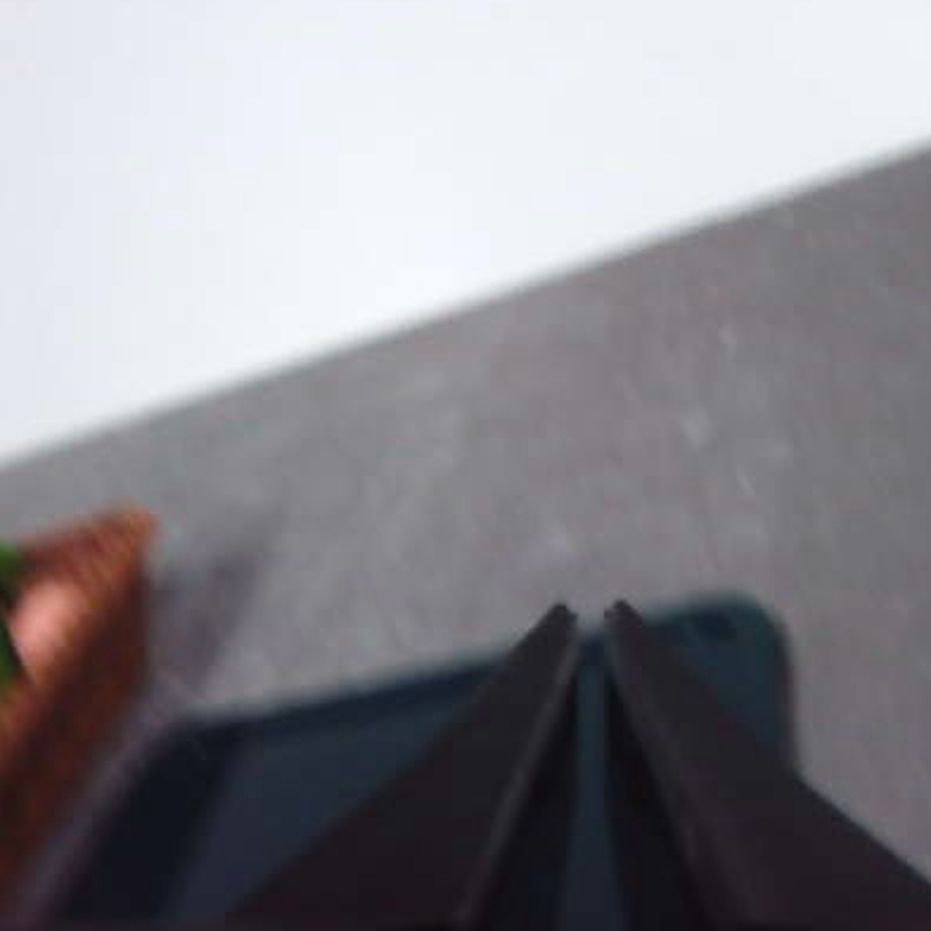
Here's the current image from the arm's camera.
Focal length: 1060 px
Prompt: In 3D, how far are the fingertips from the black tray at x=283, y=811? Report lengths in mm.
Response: 300 millimetres

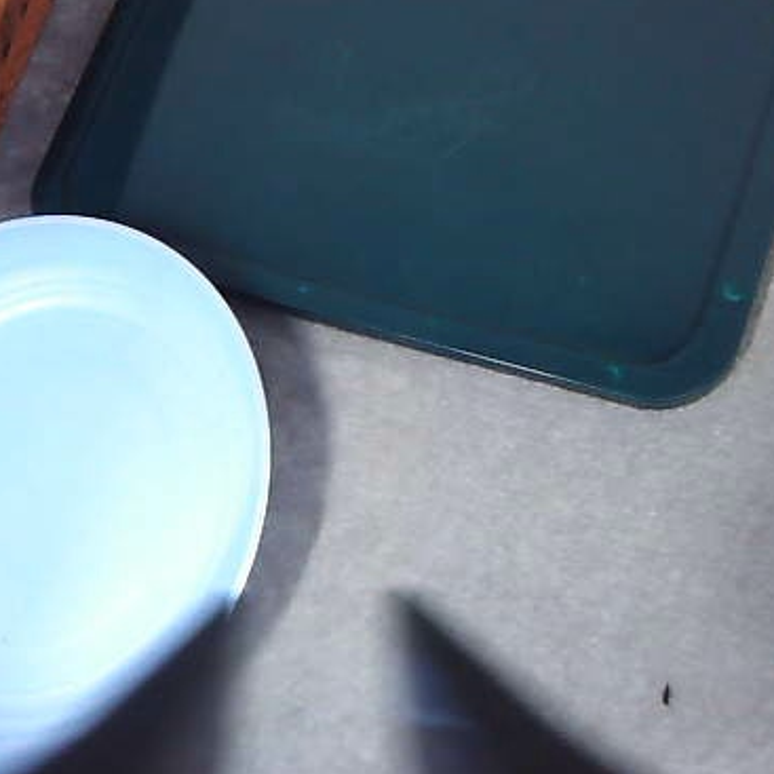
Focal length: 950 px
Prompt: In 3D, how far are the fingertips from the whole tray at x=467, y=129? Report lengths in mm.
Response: 243 millimetres

